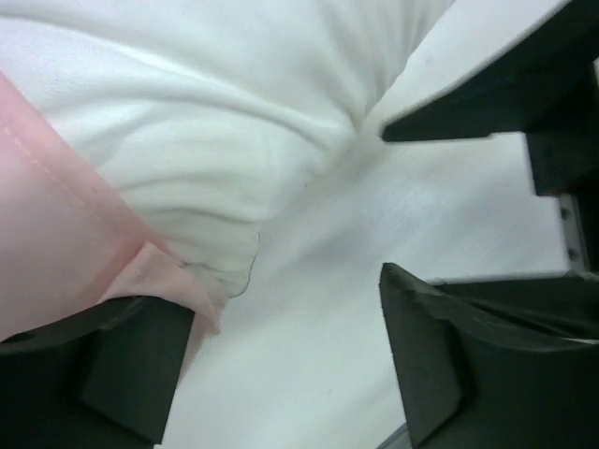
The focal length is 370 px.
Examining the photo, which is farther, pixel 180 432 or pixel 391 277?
pixel 180 432

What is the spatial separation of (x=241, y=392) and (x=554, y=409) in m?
0.315

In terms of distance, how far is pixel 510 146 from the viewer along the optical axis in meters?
0.332

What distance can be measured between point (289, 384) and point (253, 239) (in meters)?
0.143

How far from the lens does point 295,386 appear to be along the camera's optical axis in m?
0.339

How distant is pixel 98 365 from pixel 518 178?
368 mm

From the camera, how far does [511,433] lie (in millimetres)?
63

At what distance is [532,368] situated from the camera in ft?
0.172

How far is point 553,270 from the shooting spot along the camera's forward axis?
370mm

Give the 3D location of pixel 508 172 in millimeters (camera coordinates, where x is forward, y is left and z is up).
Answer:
(337, -192, 53)

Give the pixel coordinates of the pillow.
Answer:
[187,121]

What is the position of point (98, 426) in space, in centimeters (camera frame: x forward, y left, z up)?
(7.9, 4.5, -4.3)

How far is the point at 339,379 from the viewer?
34.7 cm

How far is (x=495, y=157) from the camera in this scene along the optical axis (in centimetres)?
33.1

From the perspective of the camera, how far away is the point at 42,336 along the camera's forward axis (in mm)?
77

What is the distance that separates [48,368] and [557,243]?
1.400 feet

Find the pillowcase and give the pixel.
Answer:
(55, 235)

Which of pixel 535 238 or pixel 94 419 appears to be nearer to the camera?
pixel 94 419

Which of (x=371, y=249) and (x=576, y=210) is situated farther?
(x=371, y=249)
